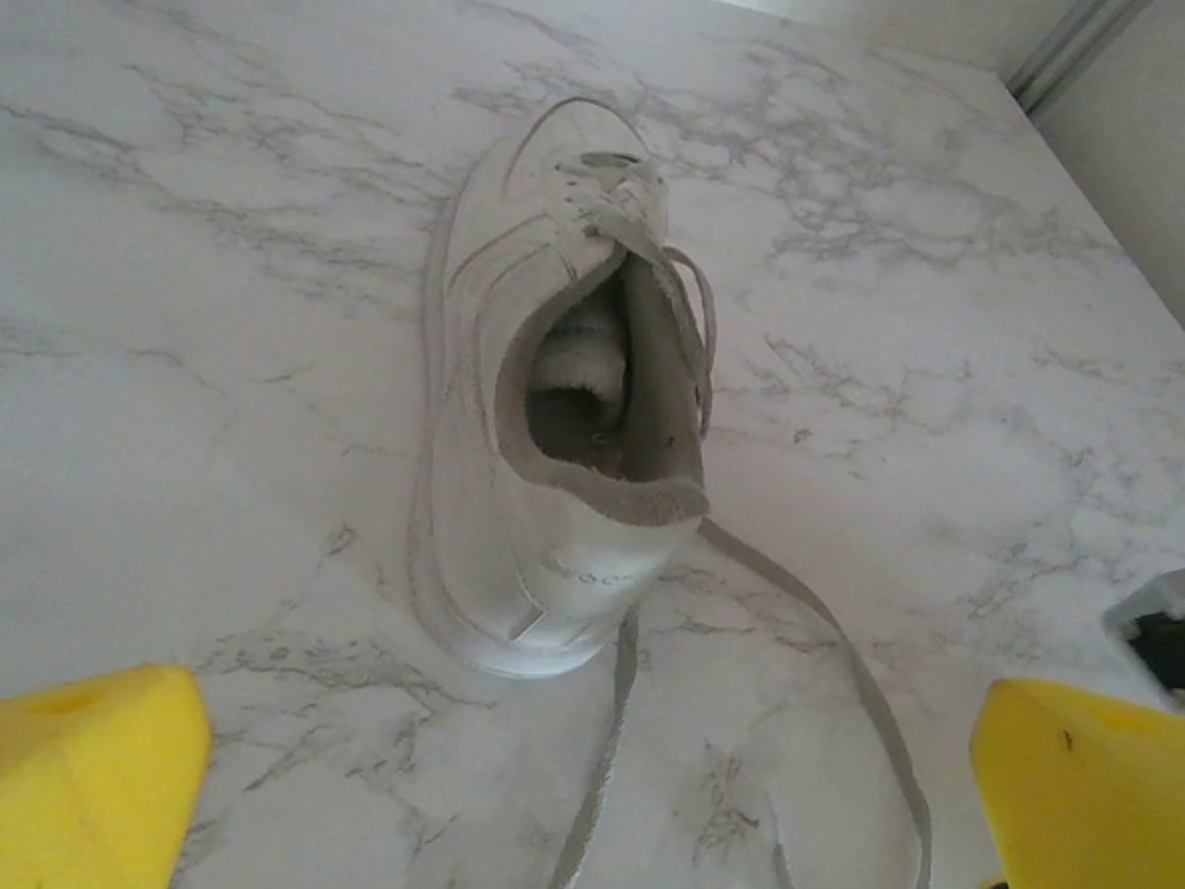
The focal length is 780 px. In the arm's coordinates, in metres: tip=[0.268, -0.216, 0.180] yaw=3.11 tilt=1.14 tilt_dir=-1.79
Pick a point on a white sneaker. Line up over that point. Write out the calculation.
White sneaker: pixel (561, 494)
Where the gripper would land: (380, 866)
Offset right in the picture ≈ 0.016 m
Offset up in the picture ≈ 0.070 m
Picture right, in the arm's axes = (cos(yaw), sin(yaw)) = (cos(3.11), sin(3.11)) = (-1.000, 0.032)
Picture up, in the arm's axes = (-sin(yaw), cos(yaw)) = (-0.032, -1.000)
Move = offset right × picture right + offset up × picture up = 0.016 × (-1.000, 0.032) + 0.070 × (-0.032, -1.000) = (-0.018, -0.069) m
New position = tip + move = (0.268, -0.216) + (-0.018, -0.069) = (0.250, -0.285) m
Length of the move = √((-0.018)² + (-0.069)²) = 0.071 m
Already lined up (within 0.02 m)? 0.071 ≥ 0.02, so no
